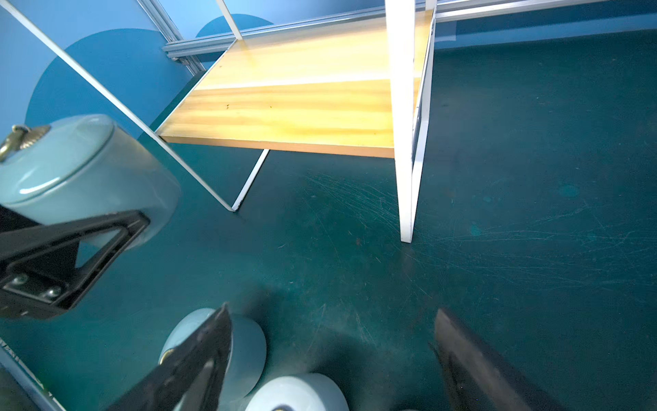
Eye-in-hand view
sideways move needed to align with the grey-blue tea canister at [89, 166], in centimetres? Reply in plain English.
I'd say 16.4 centimetres to the left.
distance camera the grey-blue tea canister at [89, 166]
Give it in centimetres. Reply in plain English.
About 15.7 centimetres from the camera.
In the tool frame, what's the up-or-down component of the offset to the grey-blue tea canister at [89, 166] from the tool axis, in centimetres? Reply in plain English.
I'd say 3.5 centimetres up.
